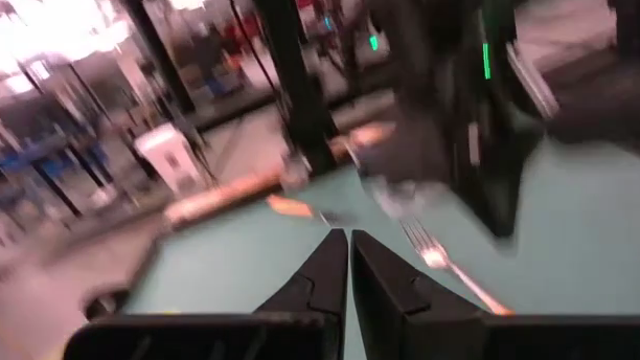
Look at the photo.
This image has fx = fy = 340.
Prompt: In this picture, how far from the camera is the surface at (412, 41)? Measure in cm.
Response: About 20 cm.

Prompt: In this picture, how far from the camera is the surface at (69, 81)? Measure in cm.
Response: About 411 cm.

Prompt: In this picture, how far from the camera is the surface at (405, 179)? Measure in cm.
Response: About 19 cm.

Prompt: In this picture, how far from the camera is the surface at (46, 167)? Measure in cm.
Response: About 394 cm.

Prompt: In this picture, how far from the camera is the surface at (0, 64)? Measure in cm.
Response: About 384 cm.

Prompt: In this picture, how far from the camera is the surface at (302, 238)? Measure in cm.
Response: About 50 cm.

